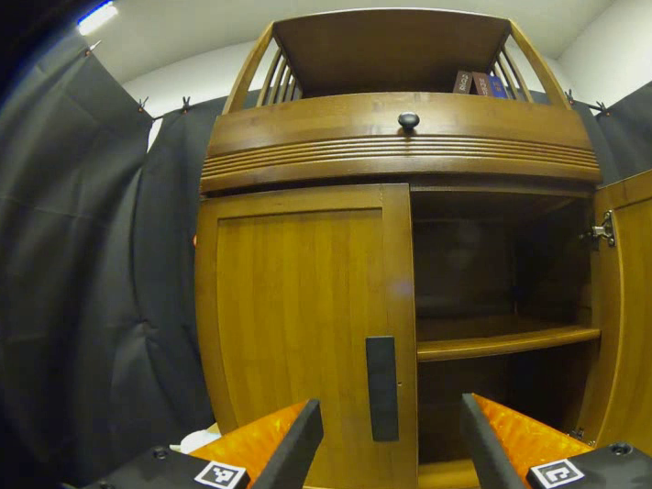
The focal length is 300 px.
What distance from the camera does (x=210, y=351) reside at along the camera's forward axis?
335 millimetres

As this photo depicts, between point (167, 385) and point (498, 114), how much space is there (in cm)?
123.9

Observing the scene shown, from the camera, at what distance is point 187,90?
135.6 centimetres

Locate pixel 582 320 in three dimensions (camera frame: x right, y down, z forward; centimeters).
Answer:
(37.9, 12.4, 30.0)

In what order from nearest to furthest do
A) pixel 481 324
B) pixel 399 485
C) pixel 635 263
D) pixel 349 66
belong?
1. pixel 635 263
2. pixel 399 485
3. pixel 481 324
4. pixel 349 66

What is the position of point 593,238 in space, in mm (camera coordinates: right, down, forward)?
(357, -21, 276)

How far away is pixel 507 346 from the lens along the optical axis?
0.951ft

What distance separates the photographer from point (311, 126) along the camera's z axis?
1.228ft

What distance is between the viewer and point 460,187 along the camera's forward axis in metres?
0.33

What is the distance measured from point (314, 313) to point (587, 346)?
40.2 centimetres

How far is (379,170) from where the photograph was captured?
13.26 inches

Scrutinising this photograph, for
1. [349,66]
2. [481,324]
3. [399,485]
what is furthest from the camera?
[349,66]

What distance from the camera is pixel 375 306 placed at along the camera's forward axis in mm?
312

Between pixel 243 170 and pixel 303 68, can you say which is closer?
pixel 243 170

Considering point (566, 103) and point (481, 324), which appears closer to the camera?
point (566, 103)

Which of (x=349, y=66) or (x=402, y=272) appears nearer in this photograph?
(x=402, y=272)

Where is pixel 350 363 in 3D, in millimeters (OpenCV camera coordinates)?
(24, 152, 305)

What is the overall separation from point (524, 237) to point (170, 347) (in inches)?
45.57

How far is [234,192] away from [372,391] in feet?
1.08

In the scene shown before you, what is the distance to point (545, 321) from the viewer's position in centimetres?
39.2

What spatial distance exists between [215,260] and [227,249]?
22 mm

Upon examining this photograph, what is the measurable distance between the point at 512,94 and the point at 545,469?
2.648 feet

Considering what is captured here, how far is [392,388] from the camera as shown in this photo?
0.28 meters
